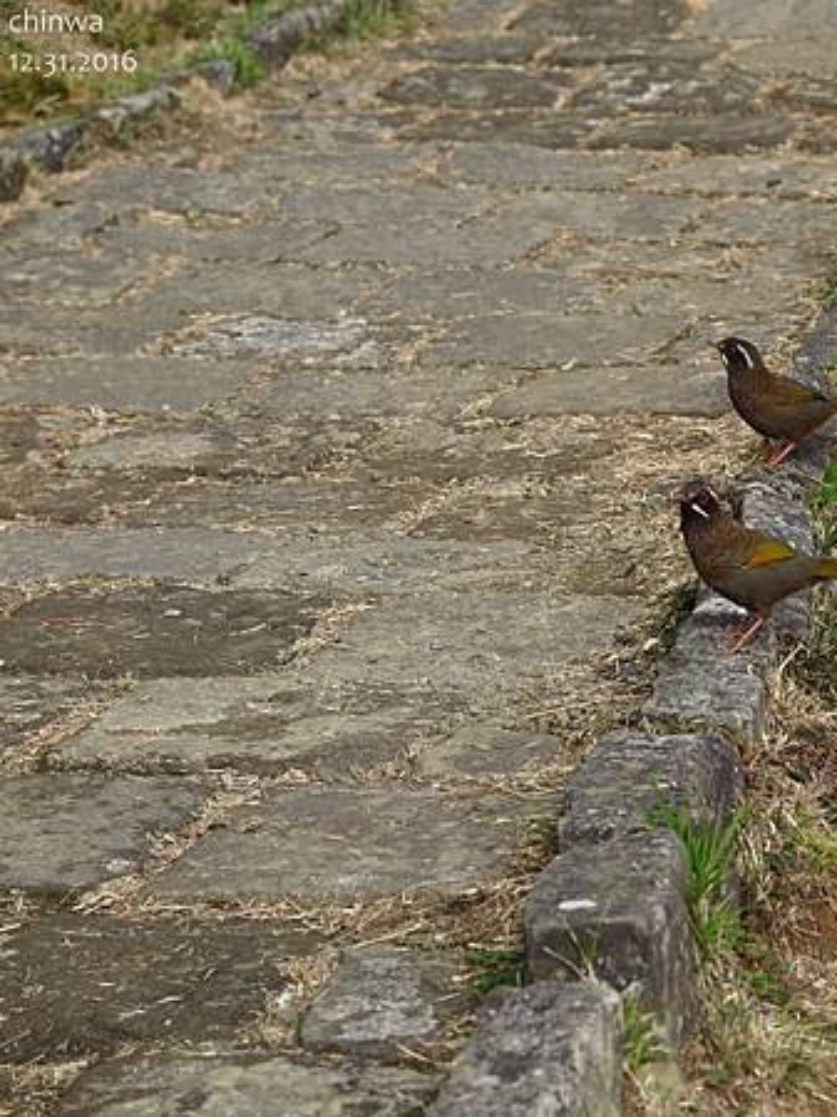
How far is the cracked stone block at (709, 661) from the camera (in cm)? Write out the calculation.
Edges: (721, 597), (670, 728)
True span ≈ 22.5 cm
Span in the image = √((721 − 670)² + (728 − 597)²) = 141 px
Focal length ≈ 5240 px
Depth = focal length × true span ÷ span in the image = 5240 × 22.5 ÷ 141 = 836.2 cm
